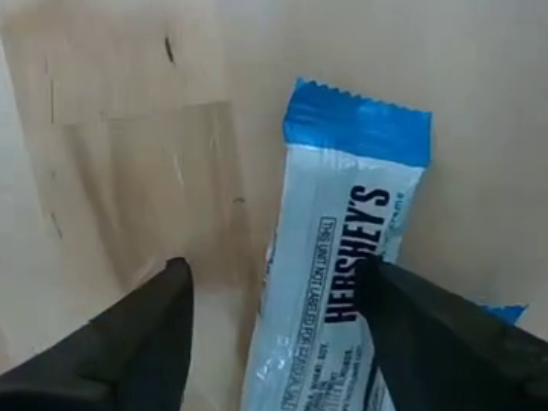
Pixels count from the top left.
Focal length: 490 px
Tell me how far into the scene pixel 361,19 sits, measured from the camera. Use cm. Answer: As far as I can tell, pixel 361,19 is 10.5 cm from the camera.
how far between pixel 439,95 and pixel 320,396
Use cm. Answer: The distance of pixel 439,95 from pixel 320,396 is about 7.4 cm.
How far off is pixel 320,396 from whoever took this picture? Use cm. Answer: The depth of pixel 320,396 is 11.8 cm.
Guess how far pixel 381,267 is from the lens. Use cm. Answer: The distance from the camera to pixel 381,267 comes out to 10.4 cm.
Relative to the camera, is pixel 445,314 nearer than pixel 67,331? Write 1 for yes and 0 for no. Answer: 1
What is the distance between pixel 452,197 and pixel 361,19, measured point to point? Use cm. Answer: Going straight from pixel 452,197 to pixel 361,19 covers 4.6 cm.
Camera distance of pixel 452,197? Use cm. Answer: The distance from the camera to pixel 452,197 comes out to 11.9 cm.
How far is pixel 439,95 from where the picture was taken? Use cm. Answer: Measured from the camera, pixel 439,95 is 11.2 cm away.
